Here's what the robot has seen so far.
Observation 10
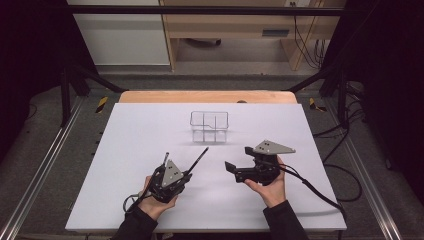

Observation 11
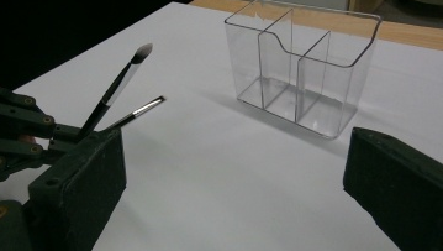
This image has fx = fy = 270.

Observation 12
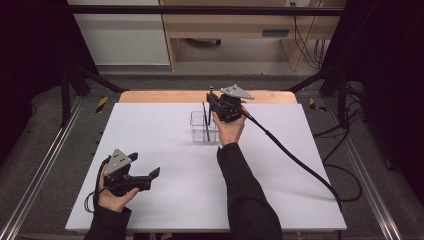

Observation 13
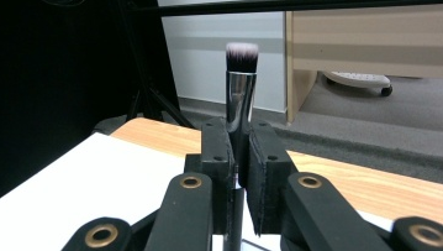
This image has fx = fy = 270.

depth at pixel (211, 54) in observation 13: 1489 millimetres
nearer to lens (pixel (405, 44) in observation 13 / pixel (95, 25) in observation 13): Pixel (405, 44) in observation 13
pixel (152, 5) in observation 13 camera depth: 1290 millimetres
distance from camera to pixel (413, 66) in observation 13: 1139 millimetres
